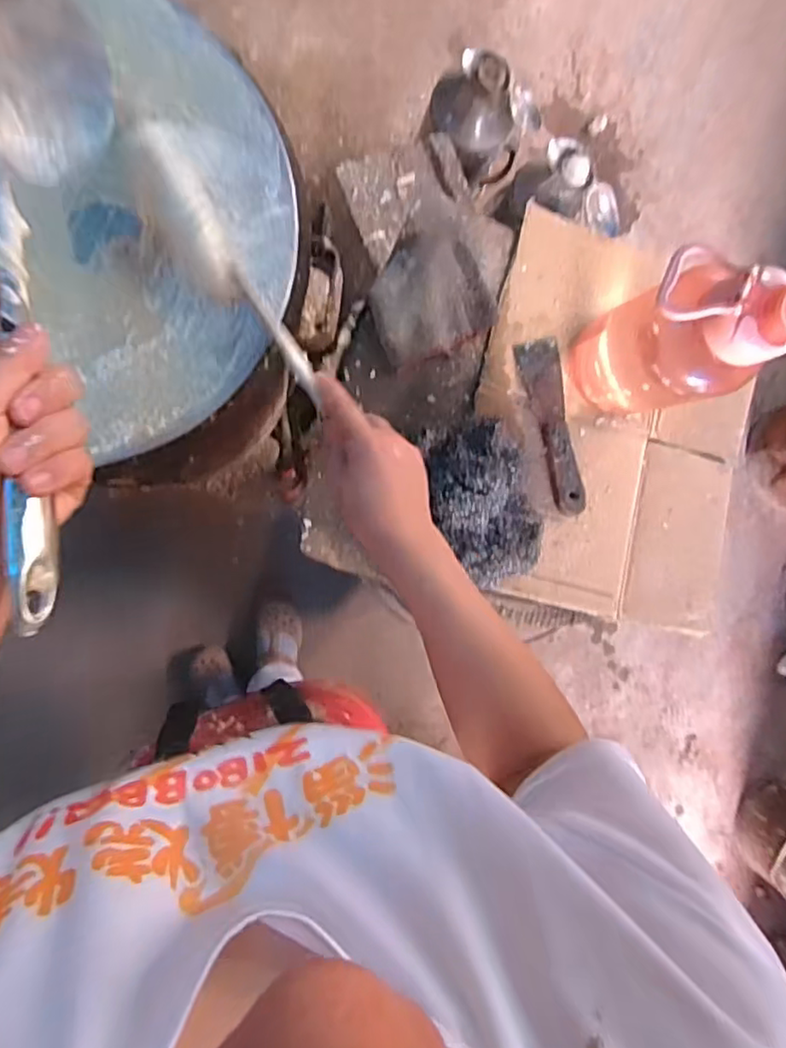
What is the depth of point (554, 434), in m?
0.628
